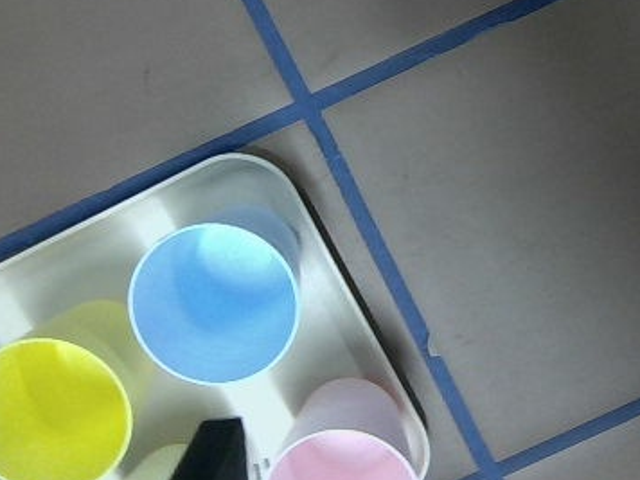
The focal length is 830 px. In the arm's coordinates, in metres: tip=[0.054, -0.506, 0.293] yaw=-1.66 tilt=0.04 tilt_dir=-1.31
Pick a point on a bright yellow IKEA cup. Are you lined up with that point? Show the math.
Bright yellow IKEA cup: at (49, 414)
Going straight down, the gripper lands at: (437, 183)
Gap right in the picture: about -0.204 m
Gap up in the picture: about -0.110 m
Picture right, in the arm's axes = (cos(yaw), sin(yaw)) = (cos(-1.66), sin(-1.66)) = (-0.089, -0.996)
Picture up, in the arm's axes = (-sin(yaw), cos(yaw)) = (0.996, -0.089)
Move = gap right * picture right + gap up * picture up = -0.204 * (-0.089, -0.996) + (-0.110) * (0.996, -0.089) = (-0.091, 0.213) m
New position = tip + move = (0.054, -0.506) + (-0.091, 0.213) = (-0.037, -0.293) m
Distance to move = sqrt((-0.091)^2 + 0.213^2) = 0.232 m
Lined up (within 0.02 m)? 0.232 >= 0.02, so no
